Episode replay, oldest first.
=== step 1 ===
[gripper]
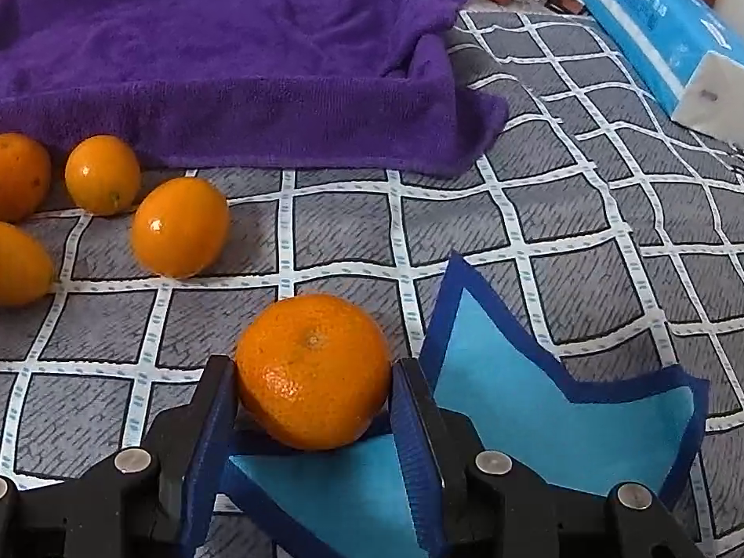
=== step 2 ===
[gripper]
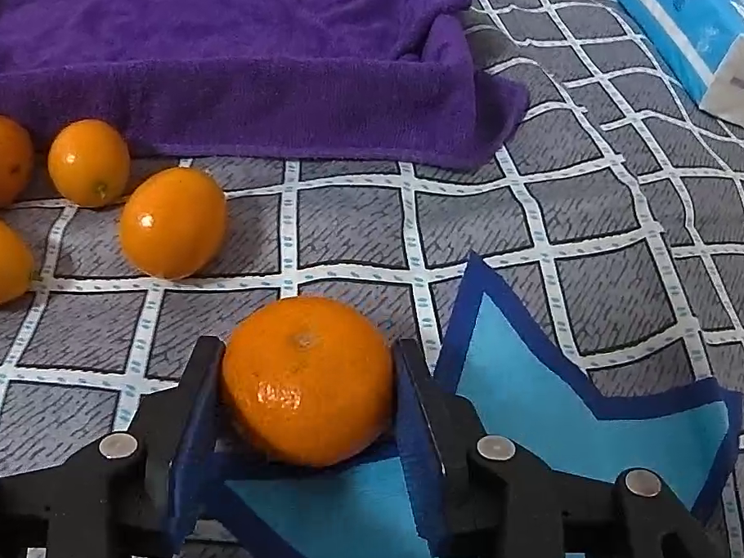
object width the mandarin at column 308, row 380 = 4 cm
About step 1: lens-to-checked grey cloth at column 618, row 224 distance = 15 cm
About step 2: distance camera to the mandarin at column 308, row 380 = 10 cm
